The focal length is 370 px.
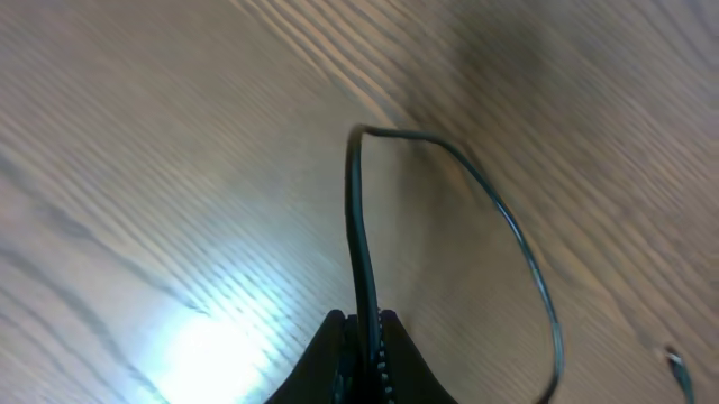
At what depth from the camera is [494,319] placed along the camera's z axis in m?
0.269

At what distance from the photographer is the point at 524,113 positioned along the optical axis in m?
0.272

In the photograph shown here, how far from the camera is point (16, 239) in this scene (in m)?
0.255

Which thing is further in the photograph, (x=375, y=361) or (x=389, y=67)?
(x=389, y=67)

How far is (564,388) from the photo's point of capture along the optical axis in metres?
0.270

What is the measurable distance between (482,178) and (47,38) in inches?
12.93

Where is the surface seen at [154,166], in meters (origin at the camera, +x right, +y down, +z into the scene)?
(-0.148, -0.026, 0.259)

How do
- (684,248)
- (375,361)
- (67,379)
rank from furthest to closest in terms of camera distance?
(684,248)
(67,379)
(375,361)

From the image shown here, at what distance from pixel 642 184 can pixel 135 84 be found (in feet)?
1.257

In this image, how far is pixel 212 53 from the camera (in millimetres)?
263

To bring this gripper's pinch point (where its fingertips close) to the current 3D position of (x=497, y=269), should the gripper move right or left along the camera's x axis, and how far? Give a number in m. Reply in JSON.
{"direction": "right", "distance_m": 0.101}

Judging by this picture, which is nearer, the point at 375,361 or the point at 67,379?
the point at 375,361

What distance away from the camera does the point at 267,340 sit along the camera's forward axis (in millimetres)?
261

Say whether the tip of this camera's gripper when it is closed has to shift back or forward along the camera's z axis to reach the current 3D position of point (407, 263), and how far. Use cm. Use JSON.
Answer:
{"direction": "forward", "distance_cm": 17.1}

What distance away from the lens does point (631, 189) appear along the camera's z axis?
0.275 metres

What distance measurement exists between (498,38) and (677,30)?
0.464ft

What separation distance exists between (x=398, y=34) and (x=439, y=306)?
20.3 centimetres

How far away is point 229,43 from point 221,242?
14.5cm

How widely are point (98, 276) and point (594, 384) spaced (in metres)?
0.372

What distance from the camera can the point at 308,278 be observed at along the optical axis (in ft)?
0.863

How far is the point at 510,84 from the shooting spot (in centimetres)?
27.2

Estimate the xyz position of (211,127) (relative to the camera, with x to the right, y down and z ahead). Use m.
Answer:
(-0.108, -0.054, 0.262)

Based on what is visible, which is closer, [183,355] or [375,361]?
[375,361]

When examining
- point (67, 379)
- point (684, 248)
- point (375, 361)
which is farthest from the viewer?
point (684, 248)

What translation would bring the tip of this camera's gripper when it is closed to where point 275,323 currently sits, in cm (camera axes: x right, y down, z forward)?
(-6.1, 5.3, 16.6)

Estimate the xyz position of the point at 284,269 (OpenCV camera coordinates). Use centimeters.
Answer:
(-5.5, 4.8, 26.3)

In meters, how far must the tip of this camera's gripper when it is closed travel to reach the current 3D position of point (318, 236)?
0.172
